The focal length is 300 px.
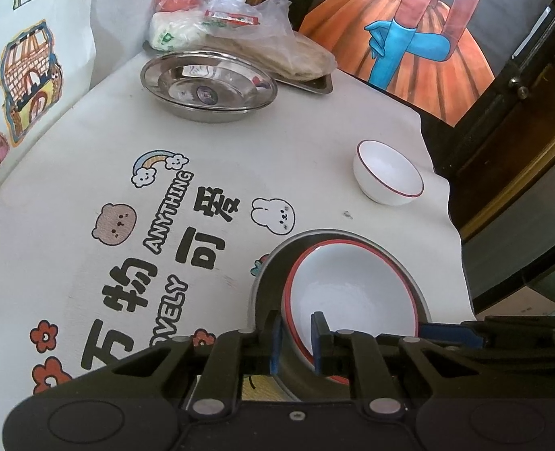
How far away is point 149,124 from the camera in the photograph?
0.288 metres

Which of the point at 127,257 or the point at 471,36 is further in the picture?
the point at 471,36

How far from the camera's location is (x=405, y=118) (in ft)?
1.710

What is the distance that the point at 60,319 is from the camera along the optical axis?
0.155 meters

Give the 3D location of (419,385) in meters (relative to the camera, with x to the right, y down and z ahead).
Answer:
(0.037, 0.042, 0.065)

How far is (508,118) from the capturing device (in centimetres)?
76.9

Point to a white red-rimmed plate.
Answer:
[355,288]

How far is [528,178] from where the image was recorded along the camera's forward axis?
2.234ft

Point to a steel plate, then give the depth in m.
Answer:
(266, 288), 0.162 m

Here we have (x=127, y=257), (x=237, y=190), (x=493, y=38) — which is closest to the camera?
(x=127, y=257)

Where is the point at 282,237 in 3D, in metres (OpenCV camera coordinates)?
(0.005, 0.010, 0.256)

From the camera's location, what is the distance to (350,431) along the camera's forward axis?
0.156 ft

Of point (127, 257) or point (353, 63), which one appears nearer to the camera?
point (127, 257)

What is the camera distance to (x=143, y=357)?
0.274 ft

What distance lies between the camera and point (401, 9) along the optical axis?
61.6 cm

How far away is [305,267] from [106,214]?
0.162 meters

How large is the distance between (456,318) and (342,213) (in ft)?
0.547

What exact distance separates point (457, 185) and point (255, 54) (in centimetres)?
95.2

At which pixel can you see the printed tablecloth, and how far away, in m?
(93, 171), 0.231 m

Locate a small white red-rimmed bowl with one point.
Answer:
(389, 177)

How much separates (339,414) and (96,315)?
176 millimetres
